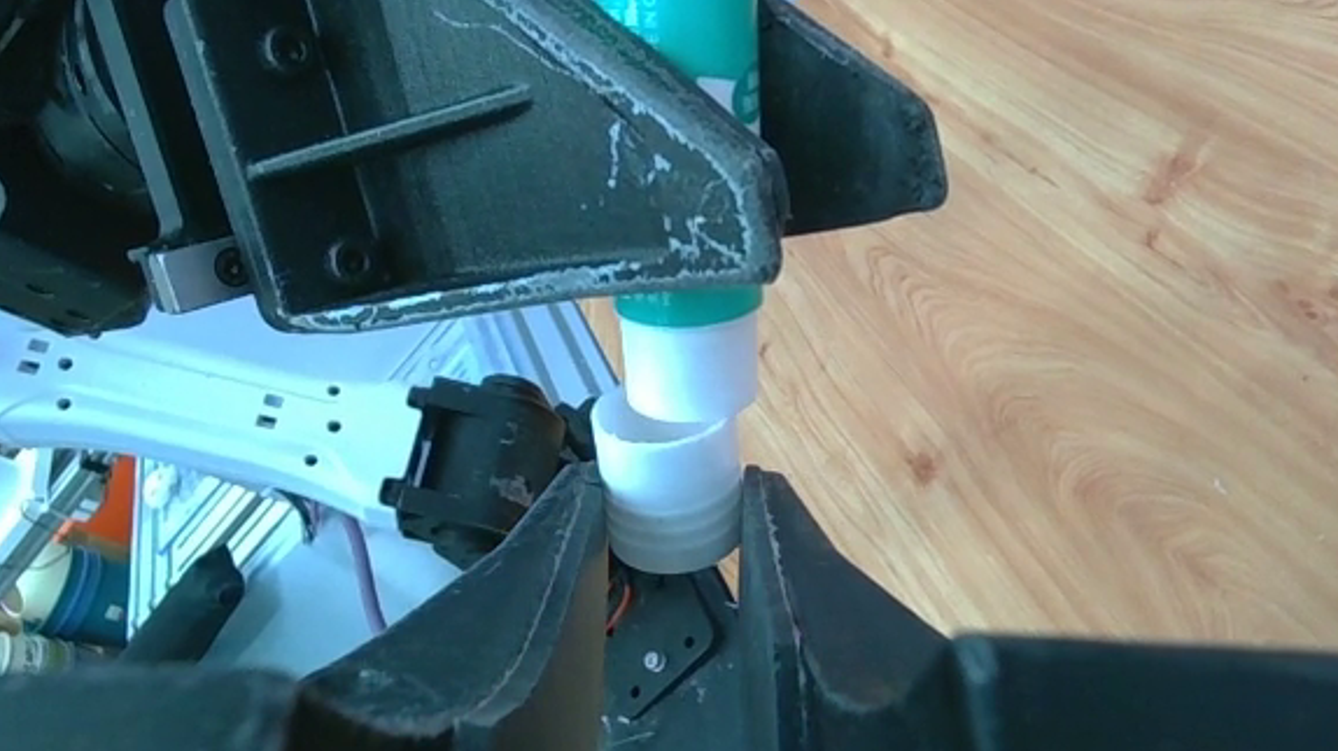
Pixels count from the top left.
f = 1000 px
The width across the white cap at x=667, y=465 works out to 2 centimeters.
